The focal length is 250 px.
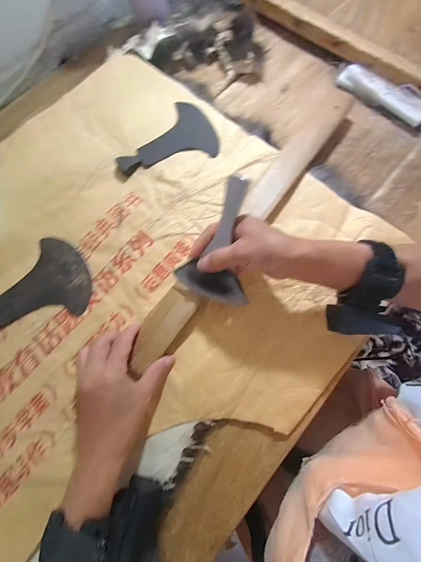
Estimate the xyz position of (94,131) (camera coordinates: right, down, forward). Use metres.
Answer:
(-0.185, -0.241, 0.399)

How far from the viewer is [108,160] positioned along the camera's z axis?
38.6 cm

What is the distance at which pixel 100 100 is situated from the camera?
1.368 feet

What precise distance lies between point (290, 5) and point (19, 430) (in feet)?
2.44

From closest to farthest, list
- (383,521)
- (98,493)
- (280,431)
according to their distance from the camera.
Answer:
(383,521) < (98,493) < (280,431)

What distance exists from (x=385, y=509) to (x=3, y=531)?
1.205ft

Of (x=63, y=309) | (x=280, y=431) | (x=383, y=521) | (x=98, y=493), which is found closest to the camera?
(x=383, y=521)

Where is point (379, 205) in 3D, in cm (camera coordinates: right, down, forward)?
(25.2, -11.3, 35.0)

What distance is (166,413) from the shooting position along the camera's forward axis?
0.994ft

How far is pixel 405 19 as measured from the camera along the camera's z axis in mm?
373

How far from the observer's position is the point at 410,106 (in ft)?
1.18

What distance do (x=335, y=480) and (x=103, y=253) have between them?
35.9 cm

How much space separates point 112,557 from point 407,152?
0.60 meters

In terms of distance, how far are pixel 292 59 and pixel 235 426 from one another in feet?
1.95

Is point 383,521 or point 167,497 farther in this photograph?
point 167,497

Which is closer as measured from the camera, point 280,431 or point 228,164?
point 280,431

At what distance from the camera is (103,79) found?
0.43 meters

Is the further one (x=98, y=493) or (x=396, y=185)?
(x=396, y=185)

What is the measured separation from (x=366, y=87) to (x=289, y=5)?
20.6 cm

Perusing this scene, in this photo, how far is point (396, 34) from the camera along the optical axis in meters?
0.37

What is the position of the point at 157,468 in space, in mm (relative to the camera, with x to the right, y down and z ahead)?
(-55, 201, 290)

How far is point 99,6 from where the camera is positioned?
0.45m

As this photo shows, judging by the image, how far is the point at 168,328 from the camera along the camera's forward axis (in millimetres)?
314
